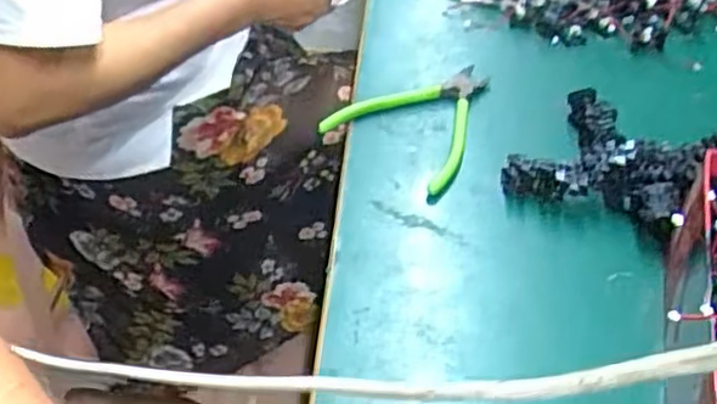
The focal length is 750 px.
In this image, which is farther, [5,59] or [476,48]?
[476,48]

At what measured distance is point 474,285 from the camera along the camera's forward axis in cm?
48.0

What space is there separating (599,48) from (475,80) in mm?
121

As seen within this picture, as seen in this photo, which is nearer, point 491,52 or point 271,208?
point 491,52

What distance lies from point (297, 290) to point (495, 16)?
487mm

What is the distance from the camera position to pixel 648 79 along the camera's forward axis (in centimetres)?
60.5

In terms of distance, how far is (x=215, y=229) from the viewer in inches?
36.03

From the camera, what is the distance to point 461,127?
584 millimetres

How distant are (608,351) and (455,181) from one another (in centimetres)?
15.9

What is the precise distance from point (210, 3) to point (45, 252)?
1.469 ft

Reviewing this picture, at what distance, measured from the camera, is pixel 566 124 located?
57.8 centimetres

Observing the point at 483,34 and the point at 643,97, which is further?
the point at 483,34

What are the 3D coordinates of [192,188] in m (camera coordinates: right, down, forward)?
(-0.187, -0.016, 0.846)

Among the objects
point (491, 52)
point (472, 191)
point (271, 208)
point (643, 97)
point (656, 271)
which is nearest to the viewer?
point (656, 271)

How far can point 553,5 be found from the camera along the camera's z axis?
2.169 ft

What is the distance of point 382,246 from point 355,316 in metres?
0.059

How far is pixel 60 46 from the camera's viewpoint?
586mm

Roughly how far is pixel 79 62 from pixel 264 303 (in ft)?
1.649

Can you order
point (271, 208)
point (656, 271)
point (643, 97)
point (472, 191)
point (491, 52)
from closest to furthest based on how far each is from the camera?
point (656, 271) → point (472, 191) → point (643, 97) → point (491, 52) → point (271, 208)

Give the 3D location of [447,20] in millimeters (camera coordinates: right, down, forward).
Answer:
(82, -167, 688)

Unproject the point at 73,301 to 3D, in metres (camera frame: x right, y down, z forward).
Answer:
(-0.380, 0.132, 0.997)

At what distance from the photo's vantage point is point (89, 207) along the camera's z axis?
34.48 inches

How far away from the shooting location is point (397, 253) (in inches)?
19.51
